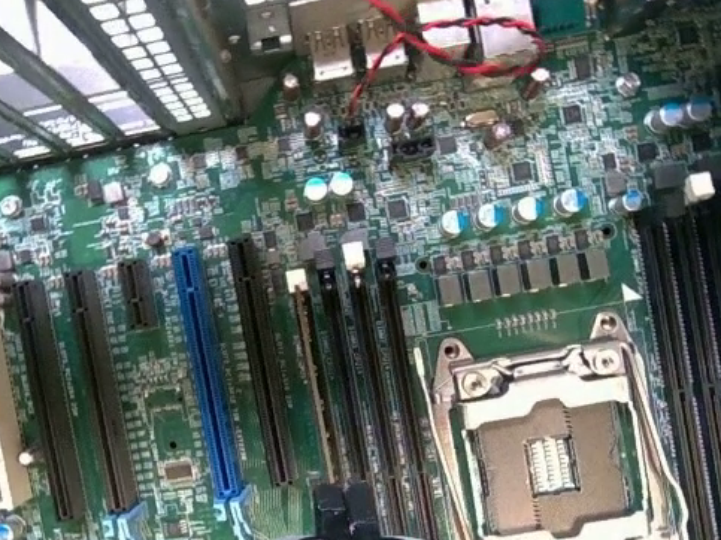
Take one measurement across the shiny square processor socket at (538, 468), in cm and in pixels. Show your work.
Physical size ≈ 6.8 cm
Opposite edges: (473, 486), (657, 436)
Size in the image = √((657 - 473)² + (486 - 436)²) = 191 px
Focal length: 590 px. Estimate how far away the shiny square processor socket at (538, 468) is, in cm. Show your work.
Depth = focal length × physical size / size in the image = 590 × 6.8 / 191 = 21.0 cm
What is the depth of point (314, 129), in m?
0.204
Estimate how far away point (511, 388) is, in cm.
20.3
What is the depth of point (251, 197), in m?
0.215
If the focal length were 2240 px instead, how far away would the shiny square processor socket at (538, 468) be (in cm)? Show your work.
Depth = focal length × physical size / size in the image = 2240 × 6.8 / 191 = 79.7 cm
